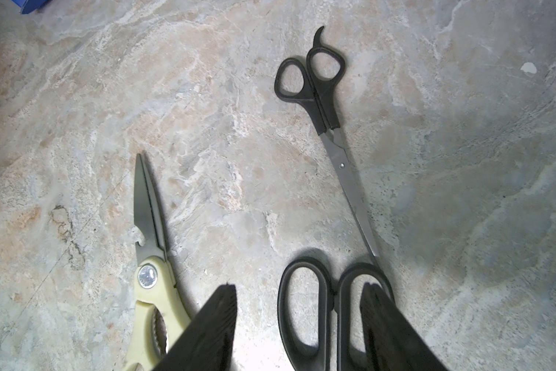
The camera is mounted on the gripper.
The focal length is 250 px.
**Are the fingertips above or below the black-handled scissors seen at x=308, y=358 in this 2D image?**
above

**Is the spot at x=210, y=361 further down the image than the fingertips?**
yes

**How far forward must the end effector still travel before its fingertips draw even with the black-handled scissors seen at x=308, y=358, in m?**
0.023 m

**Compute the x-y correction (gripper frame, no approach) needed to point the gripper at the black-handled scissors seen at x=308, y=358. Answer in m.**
0.009 m right, 0.084 m down

